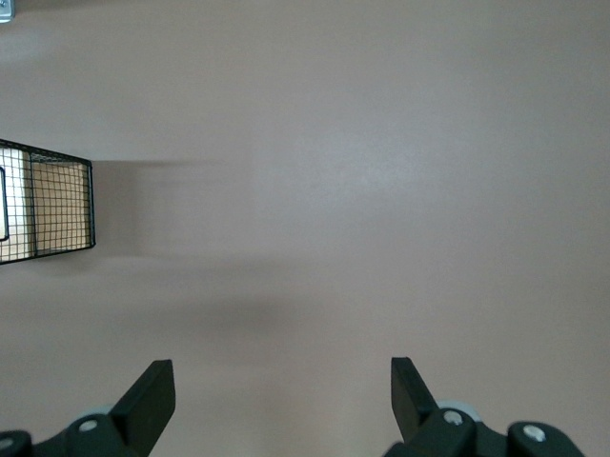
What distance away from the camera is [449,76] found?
2.120ft

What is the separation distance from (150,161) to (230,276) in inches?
9.96

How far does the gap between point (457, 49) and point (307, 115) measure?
287mm

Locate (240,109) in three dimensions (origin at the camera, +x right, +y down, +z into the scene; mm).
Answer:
(-119, -214, 654)

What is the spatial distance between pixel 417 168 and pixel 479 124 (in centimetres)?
13.5

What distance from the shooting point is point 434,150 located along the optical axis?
0.654m

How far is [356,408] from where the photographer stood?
26.94 inches

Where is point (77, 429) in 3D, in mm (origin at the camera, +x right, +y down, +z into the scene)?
(-64, 55, 101)

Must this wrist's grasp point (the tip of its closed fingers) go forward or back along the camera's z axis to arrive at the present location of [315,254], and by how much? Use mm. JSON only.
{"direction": "forward", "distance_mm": 504}

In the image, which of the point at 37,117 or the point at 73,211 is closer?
the point at 73,211

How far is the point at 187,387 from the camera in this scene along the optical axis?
0.685 metres

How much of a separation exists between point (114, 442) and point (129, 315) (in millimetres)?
654

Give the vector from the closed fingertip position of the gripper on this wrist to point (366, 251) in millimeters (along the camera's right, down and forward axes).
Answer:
(117, -20, 502)

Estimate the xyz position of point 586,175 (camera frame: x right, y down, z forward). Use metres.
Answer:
(0.499, -0.097, 0.653)

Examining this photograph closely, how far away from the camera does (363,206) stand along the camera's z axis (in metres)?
0.661

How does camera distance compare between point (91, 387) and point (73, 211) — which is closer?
point (73, 211)

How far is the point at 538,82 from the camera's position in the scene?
0.645m

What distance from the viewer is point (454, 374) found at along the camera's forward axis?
0.678 meters

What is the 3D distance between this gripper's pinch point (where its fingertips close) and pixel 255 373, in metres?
0.565

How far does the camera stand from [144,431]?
122mm

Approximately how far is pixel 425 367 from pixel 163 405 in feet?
2.077

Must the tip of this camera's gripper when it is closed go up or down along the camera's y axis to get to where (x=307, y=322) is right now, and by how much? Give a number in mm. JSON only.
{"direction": "down", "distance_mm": 109}

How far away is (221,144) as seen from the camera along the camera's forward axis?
658mm

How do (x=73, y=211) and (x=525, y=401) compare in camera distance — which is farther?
(x=525, y=401)

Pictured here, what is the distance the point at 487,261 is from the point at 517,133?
233 millimetres
